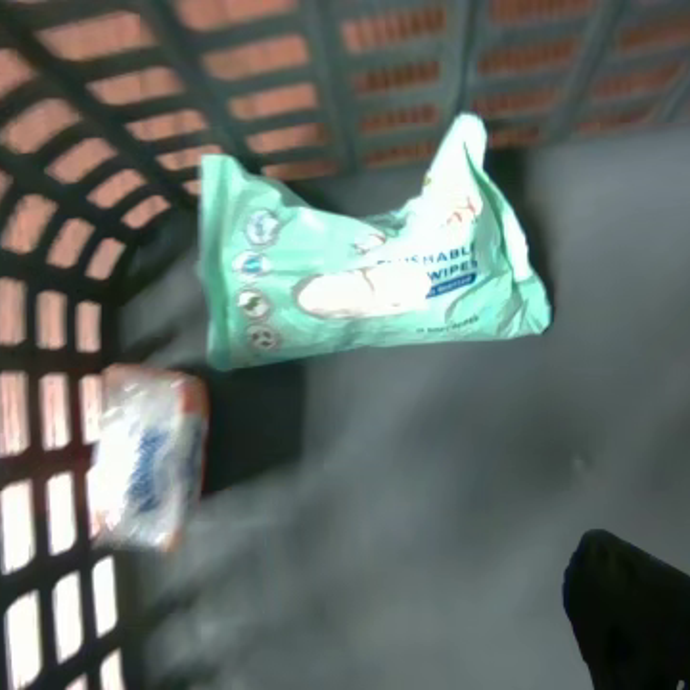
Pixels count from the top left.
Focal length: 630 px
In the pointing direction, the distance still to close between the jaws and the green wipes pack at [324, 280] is 5.1in.
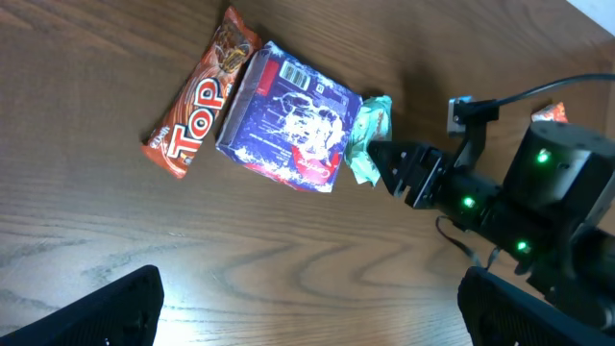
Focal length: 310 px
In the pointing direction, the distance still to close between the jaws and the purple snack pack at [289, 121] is 9.3in.
